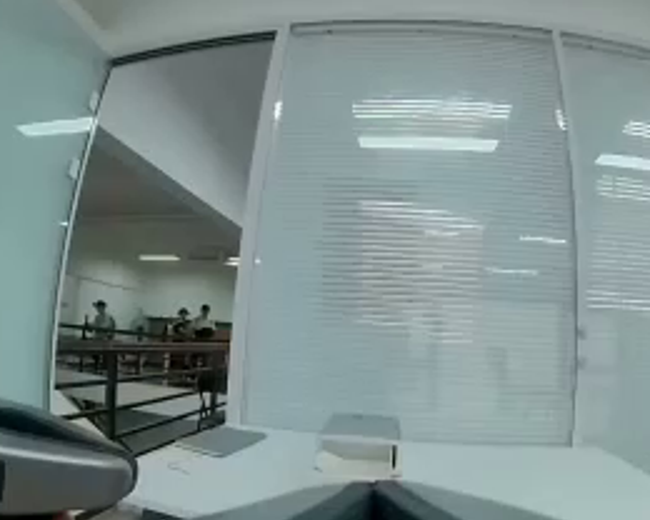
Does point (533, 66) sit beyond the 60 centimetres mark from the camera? Yep.
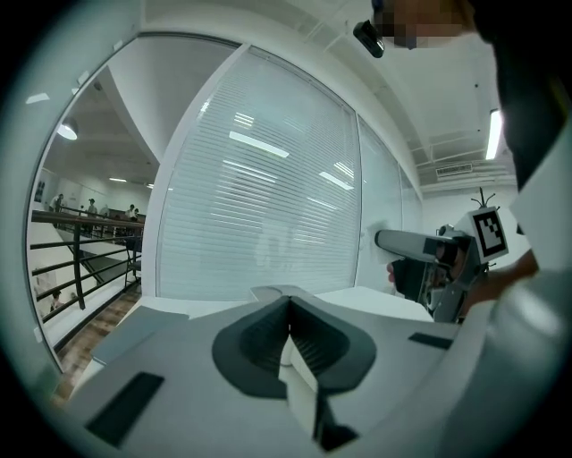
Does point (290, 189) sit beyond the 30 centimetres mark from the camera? Yep.
